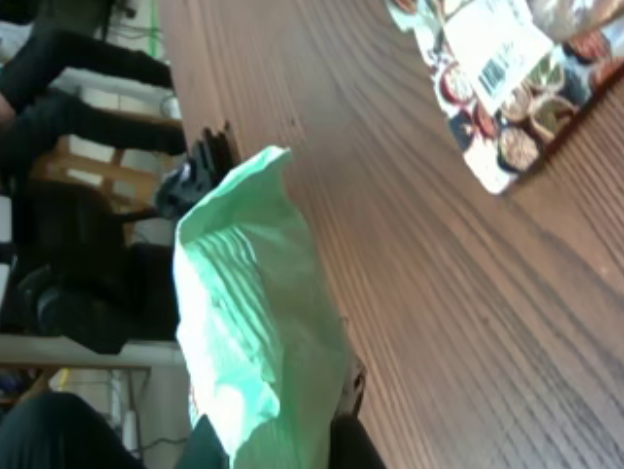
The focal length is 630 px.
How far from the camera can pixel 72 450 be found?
41.62 inches

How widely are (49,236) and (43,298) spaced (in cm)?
3.4

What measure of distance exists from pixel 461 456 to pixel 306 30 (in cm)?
30.7

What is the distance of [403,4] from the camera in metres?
0.308

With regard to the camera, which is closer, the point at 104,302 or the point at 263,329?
the point at 263,329

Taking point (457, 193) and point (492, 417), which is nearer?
point (492, 417)

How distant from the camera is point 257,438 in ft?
0.249

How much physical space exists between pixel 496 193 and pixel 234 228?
0.716 ft

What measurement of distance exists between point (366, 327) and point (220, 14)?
36.5cm

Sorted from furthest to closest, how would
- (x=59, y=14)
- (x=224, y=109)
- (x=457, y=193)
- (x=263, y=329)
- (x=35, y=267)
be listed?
(x=59, y=14)
(x=224, y=109)
(x=35, y=267)
(x=457, y=193)
(x=263, y=329)

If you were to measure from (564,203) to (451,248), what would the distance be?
0.061 meters

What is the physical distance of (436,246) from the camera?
12.44 inches

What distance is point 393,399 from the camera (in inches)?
12.66

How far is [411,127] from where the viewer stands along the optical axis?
0.346 metres

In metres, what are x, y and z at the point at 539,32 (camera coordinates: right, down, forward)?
(0.088, -0.078, 0.242)

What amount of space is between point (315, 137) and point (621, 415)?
0.255m

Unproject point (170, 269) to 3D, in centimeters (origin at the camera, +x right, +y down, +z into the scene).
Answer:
(-8.9, 2.2, 39.5)

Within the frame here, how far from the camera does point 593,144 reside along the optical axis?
0.837 ft

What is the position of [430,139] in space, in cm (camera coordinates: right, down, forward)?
(6.2, -5.0, 33.1)

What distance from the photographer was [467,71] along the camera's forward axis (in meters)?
0.273

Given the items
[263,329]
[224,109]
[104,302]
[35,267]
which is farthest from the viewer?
[224,109]

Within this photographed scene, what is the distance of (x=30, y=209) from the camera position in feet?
1.117

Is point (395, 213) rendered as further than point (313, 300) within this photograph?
Yes
